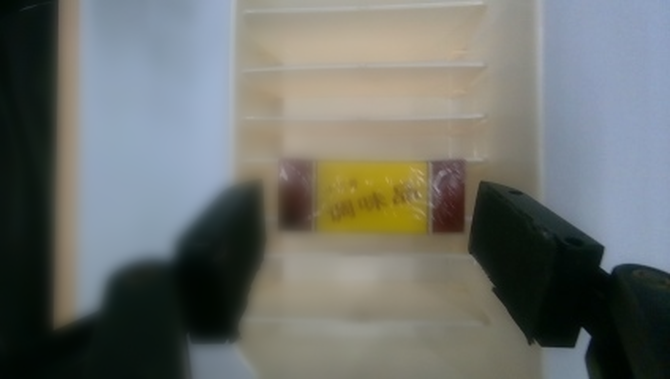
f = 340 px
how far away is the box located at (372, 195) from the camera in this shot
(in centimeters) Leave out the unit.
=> 11
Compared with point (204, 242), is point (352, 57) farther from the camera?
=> Yes.
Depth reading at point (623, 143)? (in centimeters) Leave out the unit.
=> 23
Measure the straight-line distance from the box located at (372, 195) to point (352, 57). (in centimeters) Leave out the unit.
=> 14
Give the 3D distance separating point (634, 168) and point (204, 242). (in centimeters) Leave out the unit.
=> 27
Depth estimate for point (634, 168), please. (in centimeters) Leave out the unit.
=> 22
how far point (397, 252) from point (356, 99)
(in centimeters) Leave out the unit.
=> 10
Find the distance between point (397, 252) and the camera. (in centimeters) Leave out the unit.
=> 23
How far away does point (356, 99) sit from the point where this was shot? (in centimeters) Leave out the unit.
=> 23
